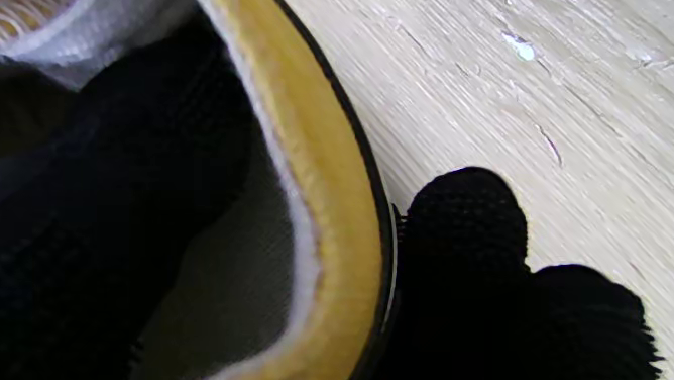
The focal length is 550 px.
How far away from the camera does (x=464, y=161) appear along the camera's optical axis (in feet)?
0.65

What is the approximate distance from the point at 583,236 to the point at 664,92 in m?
0.05

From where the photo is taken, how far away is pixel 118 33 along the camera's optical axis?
86 millimetres

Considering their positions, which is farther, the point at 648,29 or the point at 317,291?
the point at 648,29

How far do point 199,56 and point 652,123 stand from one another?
106 millimetres

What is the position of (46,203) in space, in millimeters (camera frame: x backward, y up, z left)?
(-64, -1, 36)

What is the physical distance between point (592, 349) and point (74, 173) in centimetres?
8.6

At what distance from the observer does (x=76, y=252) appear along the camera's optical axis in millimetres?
62

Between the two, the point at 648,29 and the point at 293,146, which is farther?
the point at 648,29

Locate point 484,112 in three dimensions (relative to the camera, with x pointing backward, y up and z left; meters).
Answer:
(-0.183, 0.023, -0.044)

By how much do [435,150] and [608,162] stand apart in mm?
67

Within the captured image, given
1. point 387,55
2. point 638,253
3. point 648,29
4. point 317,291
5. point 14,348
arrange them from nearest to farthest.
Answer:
point 14,348, point 317,291, point 648,29, point 638,253, point 387,55

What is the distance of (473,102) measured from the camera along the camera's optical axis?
0.18 metres

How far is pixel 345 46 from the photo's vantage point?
231 millimetres

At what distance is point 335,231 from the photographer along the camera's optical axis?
8.1 centimetres

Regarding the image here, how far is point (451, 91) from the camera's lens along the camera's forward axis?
0.626 feet

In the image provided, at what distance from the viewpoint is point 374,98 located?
0.23 meters

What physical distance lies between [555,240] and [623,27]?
0.218 feet

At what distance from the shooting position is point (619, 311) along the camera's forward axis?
0.10m

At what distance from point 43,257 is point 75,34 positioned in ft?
0.14

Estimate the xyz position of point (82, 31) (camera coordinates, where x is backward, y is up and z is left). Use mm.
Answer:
(-85, 25, 40)

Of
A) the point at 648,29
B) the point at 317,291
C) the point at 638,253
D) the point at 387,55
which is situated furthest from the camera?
the point at 387,55

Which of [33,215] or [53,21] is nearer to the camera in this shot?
[33,215]
